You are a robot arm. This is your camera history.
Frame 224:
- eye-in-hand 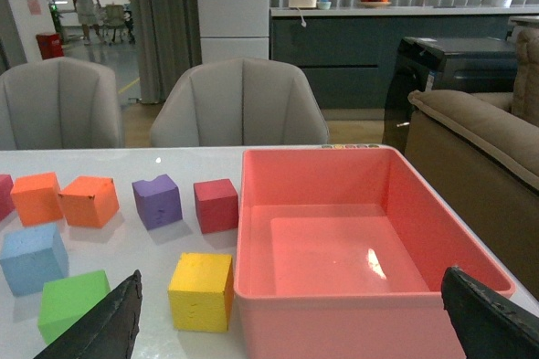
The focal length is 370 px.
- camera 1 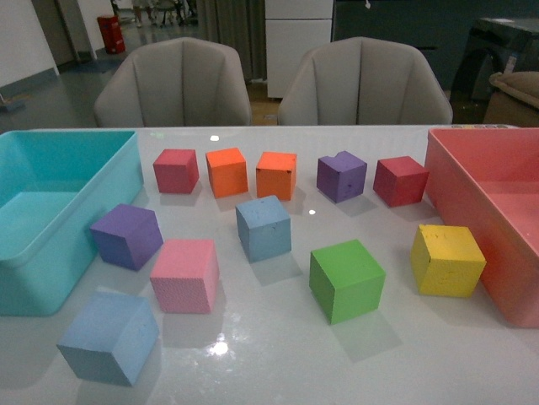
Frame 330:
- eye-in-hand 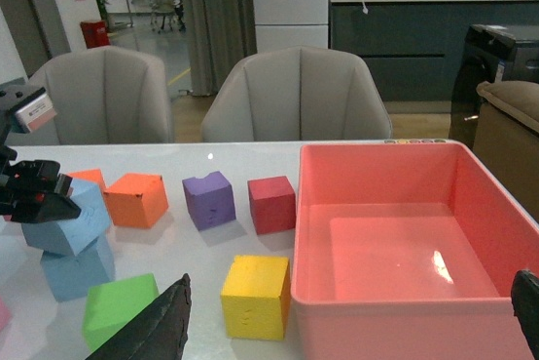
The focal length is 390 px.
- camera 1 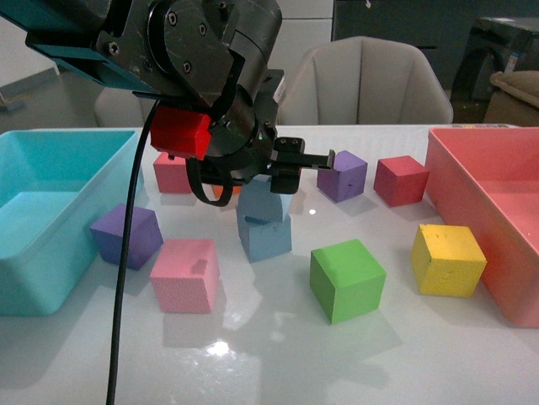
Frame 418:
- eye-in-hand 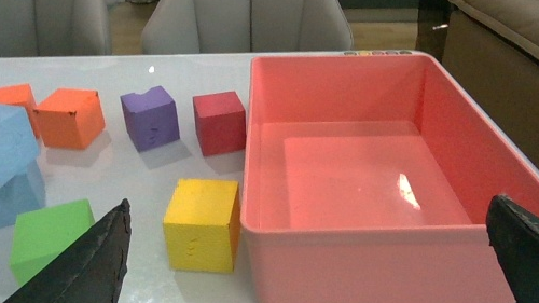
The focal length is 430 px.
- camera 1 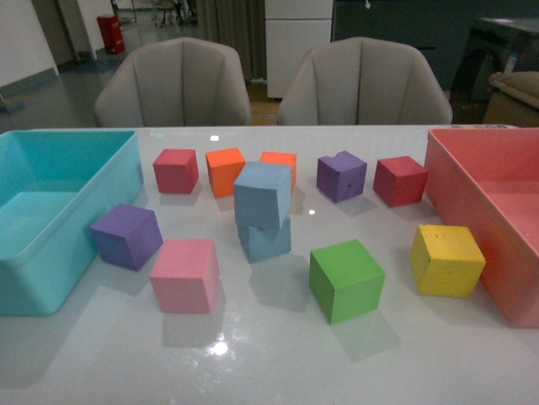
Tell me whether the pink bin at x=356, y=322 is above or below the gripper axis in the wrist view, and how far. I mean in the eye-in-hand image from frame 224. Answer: 192 mm down relative to the gripper axis.
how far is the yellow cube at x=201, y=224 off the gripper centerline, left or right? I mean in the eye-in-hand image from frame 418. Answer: About 57 mm left, I think.
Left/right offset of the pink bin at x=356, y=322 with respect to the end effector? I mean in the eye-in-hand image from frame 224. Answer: 90 mm right, approximately.
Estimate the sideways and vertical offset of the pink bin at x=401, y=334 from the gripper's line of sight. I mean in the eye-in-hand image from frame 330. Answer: 74 mm right and 198 mm down to line up with the pink bin at x=401, y=334.
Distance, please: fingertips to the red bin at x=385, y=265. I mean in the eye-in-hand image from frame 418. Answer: About 267 mm straight-line.
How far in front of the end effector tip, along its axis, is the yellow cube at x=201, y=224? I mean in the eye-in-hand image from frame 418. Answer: About 202 mm.
